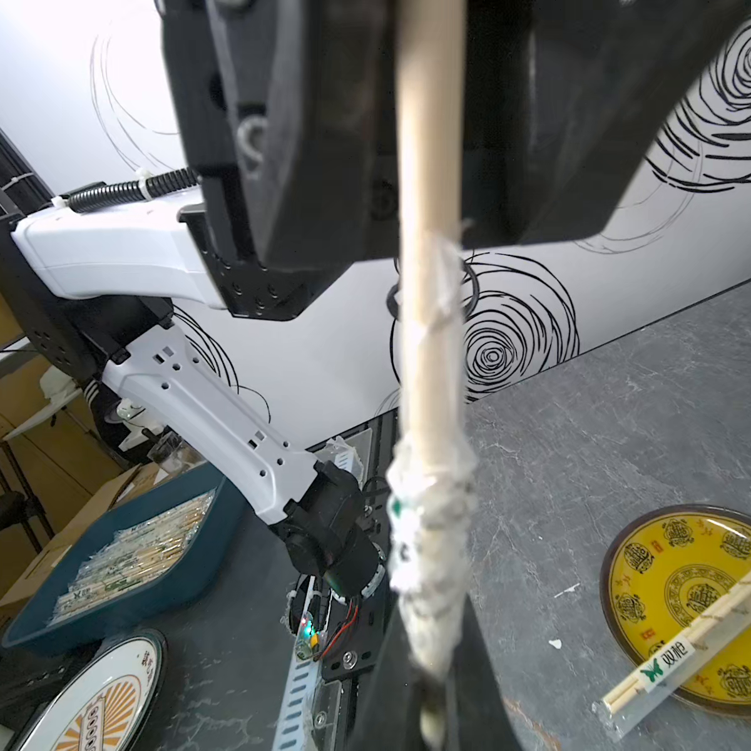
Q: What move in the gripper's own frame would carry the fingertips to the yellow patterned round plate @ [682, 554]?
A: 213 millimetres to the right, then 200 millimetres down, then 196 millimetres forward
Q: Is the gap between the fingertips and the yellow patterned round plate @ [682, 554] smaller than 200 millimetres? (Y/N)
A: N
